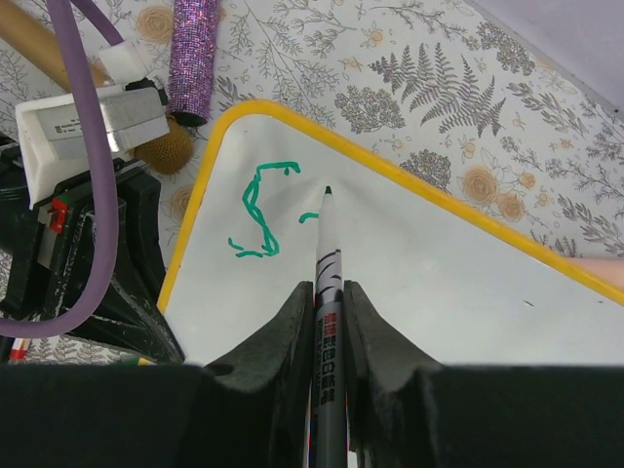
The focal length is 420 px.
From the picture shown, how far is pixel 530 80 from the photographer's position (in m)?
0.469

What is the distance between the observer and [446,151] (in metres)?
0.436

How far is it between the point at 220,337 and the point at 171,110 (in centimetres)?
21.0

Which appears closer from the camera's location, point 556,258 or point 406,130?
point 556,258

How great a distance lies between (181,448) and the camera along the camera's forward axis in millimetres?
31

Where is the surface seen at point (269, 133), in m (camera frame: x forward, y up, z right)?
(0.199, 0.047, -0.020)

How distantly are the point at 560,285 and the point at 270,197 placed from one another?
148 millimetres

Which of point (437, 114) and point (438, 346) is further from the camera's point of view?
point (437, 114)

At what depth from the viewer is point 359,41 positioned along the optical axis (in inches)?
17.43

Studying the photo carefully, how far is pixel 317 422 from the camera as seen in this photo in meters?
0.094

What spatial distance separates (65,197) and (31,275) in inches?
2.08

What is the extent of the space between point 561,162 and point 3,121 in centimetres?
55.2

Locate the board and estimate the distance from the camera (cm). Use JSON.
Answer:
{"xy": [458, 283], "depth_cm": 21.1}

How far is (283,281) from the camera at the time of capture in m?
0.237

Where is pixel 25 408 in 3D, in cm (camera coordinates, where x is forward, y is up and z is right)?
(3.3, -1.3, -2.2)

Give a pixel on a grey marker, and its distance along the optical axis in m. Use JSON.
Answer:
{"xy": [327, 253], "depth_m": 0.145}

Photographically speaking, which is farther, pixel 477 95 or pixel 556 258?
pixel 477 95

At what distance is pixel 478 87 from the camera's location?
1.496 ft

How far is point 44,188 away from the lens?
0.208m
